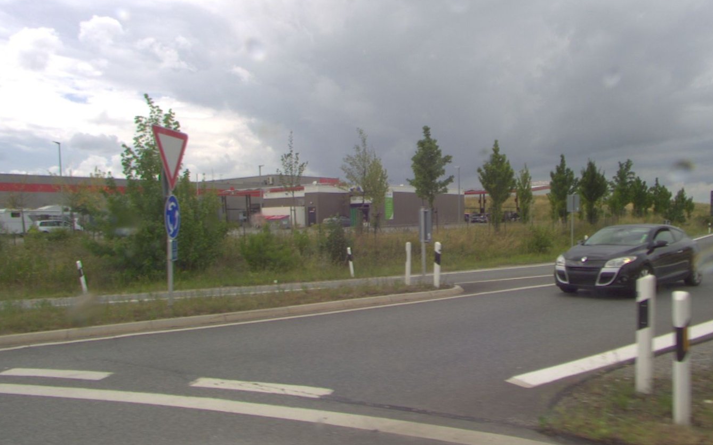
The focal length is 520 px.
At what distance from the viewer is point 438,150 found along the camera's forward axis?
3108 cm

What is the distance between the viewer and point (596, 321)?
7.63 m

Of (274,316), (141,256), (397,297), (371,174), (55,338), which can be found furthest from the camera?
(371,174)

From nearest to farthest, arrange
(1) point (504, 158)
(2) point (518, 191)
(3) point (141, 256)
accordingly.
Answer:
1. (3) point (141, 256)
2. (1) point (504, 158)
3. (2) point (518, 191)

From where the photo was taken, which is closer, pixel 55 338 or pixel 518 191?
pixel 55 338

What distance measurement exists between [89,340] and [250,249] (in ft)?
44.4

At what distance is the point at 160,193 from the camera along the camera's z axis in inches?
811

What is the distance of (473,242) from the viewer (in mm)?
27274

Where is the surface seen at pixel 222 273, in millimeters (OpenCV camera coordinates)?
(-4574, 1689, 18427)

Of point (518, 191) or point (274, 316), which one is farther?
point (518, 191)

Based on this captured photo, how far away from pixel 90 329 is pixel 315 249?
1641 centimetres

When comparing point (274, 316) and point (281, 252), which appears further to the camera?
point (281, 252)

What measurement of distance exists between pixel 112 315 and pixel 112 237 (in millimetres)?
12912

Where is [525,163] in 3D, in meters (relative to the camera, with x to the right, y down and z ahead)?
(14.98, -4.99, 45.44)

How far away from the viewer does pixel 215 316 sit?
879cm

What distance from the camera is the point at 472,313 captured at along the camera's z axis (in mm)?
8837

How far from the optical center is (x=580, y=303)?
9.42 meters

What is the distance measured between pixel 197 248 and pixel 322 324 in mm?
13233

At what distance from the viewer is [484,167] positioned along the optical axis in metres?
31.9

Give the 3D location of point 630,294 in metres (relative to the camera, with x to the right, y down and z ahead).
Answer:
(5.63, 1.42, 10.33)

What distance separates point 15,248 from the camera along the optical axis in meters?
22.0

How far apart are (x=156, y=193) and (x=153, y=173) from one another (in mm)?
873

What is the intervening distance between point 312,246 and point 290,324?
16405 mm
